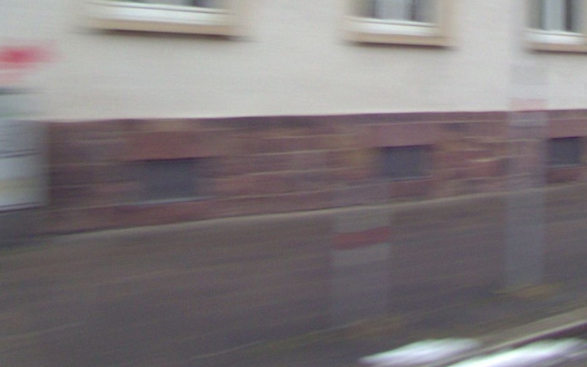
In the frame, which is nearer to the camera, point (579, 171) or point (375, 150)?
point (375, 150)

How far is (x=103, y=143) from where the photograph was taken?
6715mm

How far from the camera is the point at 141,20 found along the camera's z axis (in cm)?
667

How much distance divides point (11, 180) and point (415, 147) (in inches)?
167

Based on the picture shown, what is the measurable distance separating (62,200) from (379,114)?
333 centimetres

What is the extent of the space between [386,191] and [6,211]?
12.5ft

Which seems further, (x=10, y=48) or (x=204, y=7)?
(x=204, y=7)

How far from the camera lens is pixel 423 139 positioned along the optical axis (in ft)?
26.5

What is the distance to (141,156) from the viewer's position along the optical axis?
6847mm

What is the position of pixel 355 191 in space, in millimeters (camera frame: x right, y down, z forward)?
(711, 88, 7824)

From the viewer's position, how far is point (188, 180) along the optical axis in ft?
23.4

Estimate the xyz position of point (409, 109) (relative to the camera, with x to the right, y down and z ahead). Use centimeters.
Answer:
(135, -82, 797)

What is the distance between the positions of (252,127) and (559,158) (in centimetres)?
449

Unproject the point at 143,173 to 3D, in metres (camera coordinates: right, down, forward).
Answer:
(-1.41, -0.11, 6.97)

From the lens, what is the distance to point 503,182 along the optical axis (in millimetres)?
8685

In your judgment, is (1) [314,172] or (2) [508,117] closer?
(1) [314,172]

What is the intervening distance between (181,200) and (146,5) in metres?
1.86

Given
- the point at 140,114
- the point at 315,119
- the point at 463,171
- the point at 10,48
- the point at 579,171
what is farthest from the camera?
the point at 579,171

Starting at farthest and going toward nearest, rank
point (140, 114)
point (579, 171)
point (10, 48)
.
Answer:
point (579, 171), point (140, 114), point (10, 48)

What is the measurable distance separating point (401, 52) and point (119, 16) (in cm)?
315

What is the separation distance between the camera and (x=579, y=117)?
9.11 meters

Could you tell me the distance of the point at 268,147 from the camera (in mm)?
7320

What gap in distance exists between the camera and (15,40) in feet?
20.8
